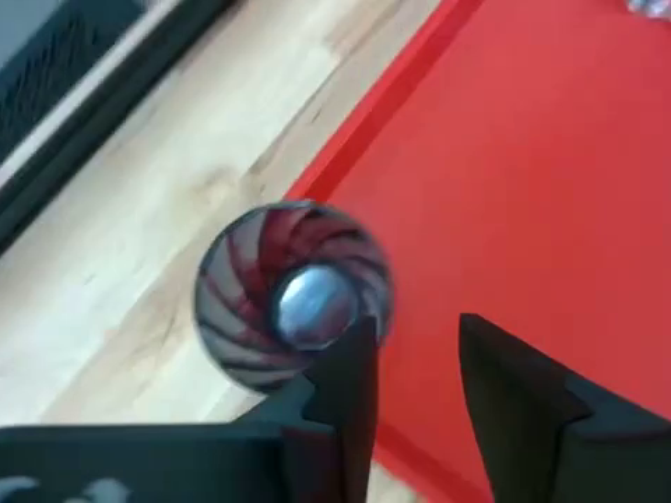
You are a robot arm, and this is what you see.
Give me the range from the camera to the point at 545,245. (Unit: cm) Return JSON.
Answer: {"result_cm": 32.2}
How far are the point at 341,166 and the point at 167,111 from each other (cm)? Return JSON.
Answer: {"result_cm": 13.9}
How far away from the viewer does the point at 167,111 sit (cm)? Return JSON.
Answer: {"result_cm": 35.0}
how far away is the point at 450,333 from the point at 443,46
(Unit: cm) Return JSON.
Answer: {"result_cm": 22.0}
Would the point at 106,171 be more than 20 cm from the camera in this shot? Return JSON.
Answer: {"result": true}
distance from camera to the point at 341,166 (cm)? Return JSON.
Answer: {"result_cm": 32.9}
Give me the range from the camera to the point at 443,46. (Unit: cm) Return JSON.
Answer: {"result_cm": 34.6}
